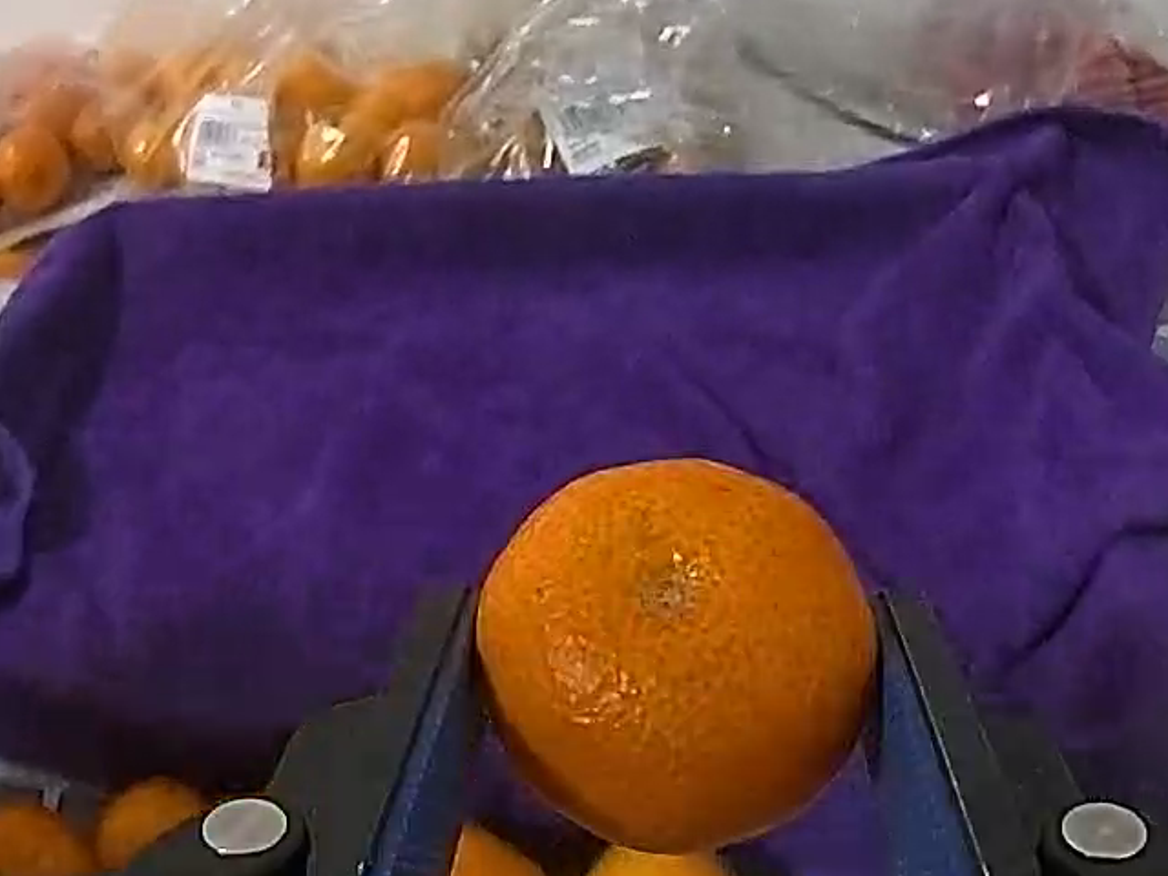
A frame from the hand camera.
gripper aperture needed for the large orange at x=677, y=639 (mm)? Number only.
37
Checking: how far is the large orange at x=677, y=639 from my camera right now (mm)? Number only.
95
